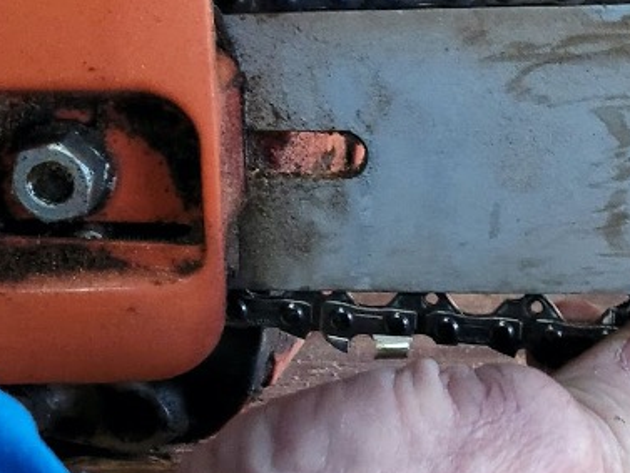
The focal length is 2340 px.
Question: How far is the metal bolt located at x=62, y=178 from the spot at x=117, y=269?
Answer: about 22 mm

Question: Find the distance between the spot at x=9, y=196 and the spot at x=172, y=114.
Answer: about 33 mm

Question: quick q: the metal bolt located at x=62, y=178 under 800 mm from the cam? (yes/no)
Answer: yes

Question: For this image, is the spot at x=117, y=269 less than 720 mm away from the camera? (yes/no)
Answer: yes

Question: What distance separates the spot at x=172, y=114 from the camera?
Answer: about 407 mm

